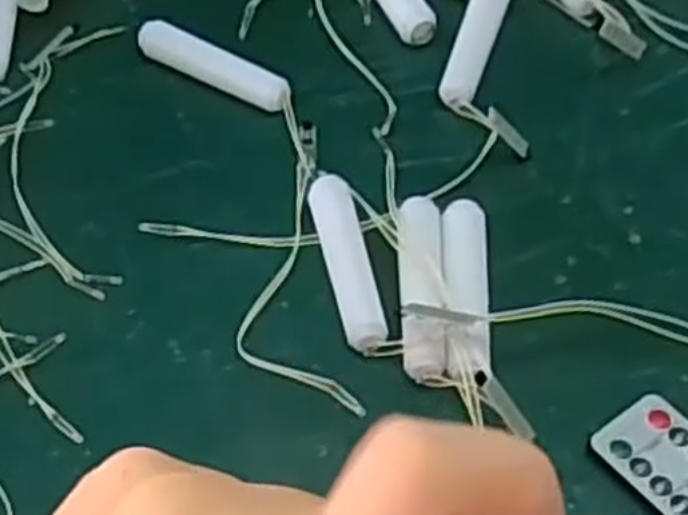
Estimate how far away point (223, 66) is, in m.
0.503
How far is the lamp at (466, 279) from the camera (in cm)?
41.8
